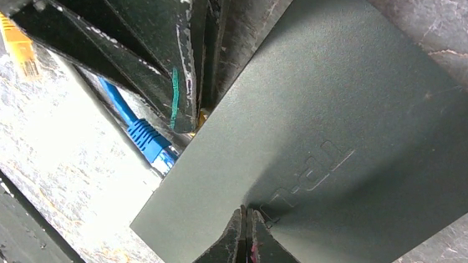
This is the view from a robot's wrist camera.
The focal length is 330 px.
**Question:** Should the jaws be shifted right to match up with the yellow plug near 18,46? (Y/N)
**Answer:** N

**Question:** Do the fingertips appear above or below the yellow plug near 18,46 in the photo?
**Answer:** In the photo, the fingertips are below the yellow plug near 18,46.

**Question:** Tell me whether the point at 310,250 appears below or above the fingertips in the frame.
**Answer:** The point at 310,250 appears below the fingertips in the frame.

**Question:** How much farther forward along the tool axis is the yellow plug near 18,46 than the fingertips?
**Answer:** Looks like 9.9cm.

